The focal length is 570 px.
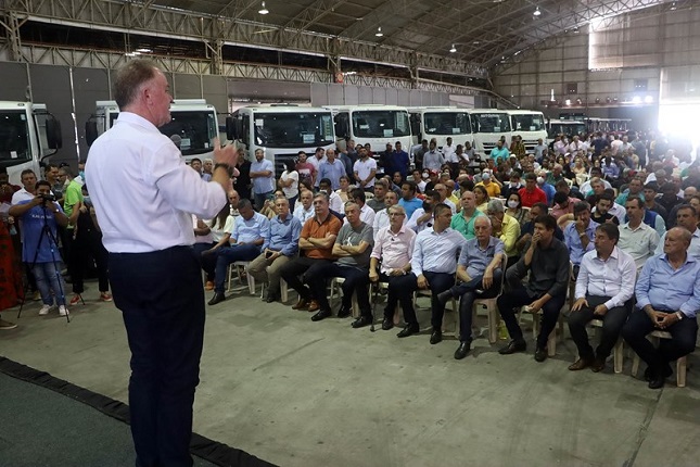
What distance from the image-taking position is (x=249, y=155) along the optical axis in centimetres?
1209

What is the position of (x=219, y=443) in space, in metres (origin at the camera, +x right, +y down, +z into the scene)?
(-0.82, 1.32, 3.58)

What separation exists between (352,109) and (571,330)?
11.1 meters

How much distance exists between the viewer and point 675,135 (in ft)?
83.3

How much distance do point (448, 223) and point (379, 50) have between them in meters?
26.3

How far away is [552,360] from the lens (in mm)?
4988

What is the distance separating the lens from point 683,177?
1038 centimetres

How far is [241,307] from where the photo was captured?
680cm

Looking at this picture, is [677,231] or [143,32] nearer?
[677,231]

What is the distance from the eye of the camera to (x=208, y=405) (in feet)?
13.9

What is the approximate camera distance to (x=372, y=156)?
14500 millimetres

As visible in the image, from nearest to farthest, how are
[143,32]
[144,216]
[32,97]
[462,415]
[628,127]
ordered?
[144,216] → [462,415] → [32,97] → [143,32] → [628,127]

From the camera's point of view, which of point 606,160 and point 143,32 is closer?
point 606,160

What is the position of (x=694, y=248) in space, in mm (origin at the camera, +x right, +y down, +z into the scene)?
(3248, 138, 5387)

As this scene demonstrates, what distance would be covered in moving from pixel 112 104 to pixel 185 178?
1004 centimetres

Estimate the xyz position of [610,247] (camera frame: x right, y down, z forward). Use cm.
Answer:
(221, 12, 484)

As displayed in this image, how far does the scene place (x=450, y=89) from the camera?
37.8m

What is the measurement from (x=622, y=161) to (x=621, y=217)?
29.5 feet

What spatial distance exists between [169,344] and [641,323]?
12.3 feet

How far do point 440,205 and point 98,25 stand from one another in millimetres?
16901

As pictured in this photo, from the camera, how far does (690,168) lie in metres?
10.0

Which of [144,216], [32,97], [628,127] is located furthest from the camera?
[628,127]
